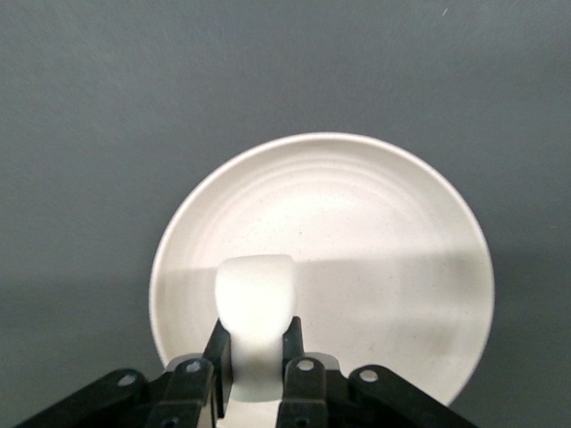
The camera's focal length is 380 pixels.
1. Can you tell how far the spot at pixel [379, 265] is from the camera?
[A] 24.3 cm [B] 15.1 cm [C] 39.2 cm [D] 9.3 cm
[A] 24.3 cm
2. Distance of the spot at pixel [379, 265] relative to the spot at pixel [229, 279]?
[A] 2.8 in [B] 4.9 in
[B] 4.9 in
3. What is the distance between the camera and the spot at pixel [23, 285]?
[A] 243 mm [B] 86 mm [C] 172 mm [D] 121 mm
[A] 243 mm
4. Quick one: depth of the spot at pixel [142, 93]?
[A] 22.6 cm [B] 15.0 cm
[A] 22.6 cm
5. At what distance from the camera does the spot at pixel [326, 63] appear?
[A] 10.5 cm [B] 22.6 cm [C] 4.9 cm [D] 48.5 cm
[B] 22.6 cm
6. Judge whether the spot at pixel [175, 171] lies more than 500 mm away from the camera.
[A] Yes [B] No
[B] No
